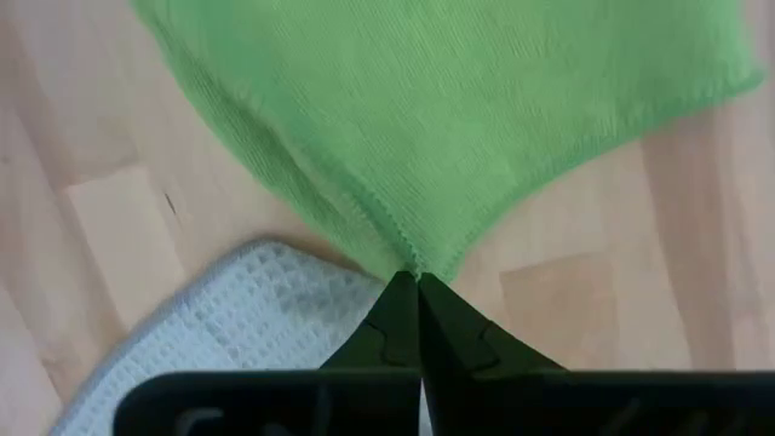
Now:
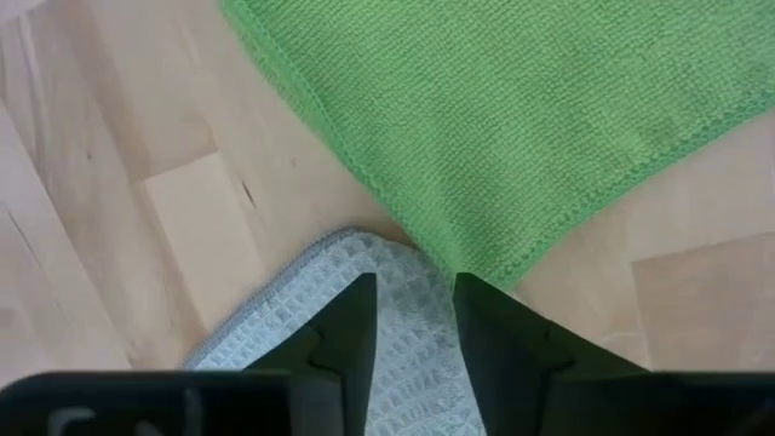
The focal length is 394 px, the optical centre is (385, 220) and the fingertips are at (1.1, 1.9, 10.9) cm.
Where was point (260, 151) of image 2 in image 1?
[182, 166]
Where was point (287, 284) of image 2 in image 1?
[206, 287]
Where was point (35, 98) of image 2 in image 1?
out of view
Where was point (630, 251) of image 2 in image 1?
[499, 263]
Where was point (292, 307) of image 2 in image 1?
[210, 308]
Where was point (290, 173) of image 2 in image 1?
[209, 187]
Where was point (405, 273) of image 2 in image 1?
[308, 279]
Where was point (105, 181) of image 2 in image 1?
[25, 187]
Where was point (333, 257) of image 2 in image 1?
[247, 264]
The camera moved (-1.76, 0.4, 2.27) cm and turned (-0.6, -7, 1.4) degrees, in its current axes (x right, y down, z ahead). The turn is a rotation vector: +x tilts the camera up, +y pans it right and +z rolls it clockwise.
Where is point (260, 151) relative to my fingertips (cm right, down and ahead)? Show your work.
Same point in image 1: (182, 166)
Lens distortion: small
With the camera's turn undone = (182, 166) rotated by (0.6, 7, -1.4) degrees = (238, 169)
Parallax in x = 238 - 260 = -22 px
Pixels from centre = 238 - 385 = -147 px
Depth = (focal length * move right - pixels from centre * move ahead) / parallax = (394 * (-1.76) - (-147) * 2.27) / (-22) = (-693.44 - (-333.69)) / (-22) = -359.75 / (-22) = 16.4 cm
Right of the camera = (x - centre x) * depth / focal length = (260 - 385) * 16.4 / 394 = -5.2 cm
Down from the camera = (y - centre y) * depth / focal length = (151 - 220) * 16.4 / 394 = -2.9 cm
From the fingertips = (right, down, depth) - fingertips = (-5.2, -2.9, 16.4) - (1.1, 1.9, 10.9) = (-6.3, -4.8, 5.5) cm
If I closed now, would that point be between the fingertips? no
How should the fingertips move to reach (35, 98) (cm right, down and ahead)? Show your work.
Same point in image 1: out of view, so can't triangulate
Depth by eye ~ 16.9 cm
Right of the camera ~ -15.2 cm
Down from the camera ~ -5.3 cm
From the fingertips = (right, down, depth) - fingertips = (-15.2, -5.3, 16.9) - (1.1, 1.9, 10.9) = (-16.3, -7.2, 6.0) cm
If I closed now, would that point be between the fingertips? no
